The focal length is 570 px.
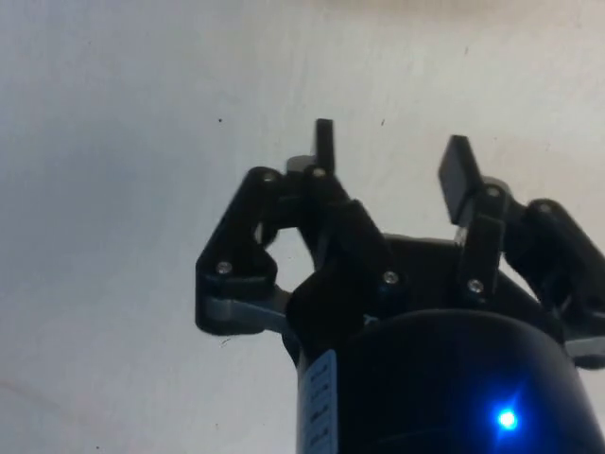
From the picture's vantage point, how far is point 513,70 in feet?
1.321

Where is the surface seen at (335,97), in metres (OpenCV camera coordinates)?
(0.022, -0.099, 0.409)

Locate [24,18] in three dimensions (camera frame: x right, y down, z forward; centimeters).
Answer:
(-18.1, -14.1, 37.4)

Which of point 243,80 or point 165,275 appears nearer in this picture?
point 243,80

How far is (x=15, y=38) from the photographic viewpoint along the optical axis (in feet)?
1.249

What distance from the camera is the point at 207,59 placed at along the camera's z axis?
392 mm

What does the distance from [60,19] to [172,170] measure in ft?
0.406

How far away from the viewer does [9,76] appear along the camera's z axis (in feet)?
1.295

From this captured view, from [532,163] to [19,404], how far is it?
525mm

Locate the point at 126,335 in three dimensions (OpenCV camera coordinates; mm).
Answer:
(-163, 90, 529)

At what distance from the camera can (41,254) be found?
18.78 inches

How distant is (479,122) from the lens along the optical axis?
1.389 feet

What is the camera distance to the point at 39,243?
0.470 meters

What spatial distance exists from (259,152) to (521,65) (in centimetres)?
19.4

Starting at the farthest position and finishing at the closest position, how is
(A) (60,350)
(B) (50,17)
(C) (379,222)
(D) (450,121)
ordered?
(A) (60,350) → (C) (379,222) → (D) (450,121) → (B) (50,17)

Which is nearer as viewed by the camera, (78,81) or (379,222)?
(78,81)

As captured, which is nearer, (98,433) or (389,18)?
(389,18)

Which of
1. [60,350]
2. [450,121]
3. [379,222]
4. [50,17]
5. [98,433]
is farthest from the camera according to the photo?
[98,433]

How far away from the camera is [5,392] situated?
56.4 cm

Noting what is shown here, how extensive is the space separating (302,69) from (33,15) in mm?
177

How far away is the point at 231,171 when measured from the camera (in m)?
0.440

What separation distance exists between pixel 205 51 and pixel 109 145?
4.03 inches

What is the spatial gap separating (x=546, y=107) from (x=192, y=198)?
272 mm
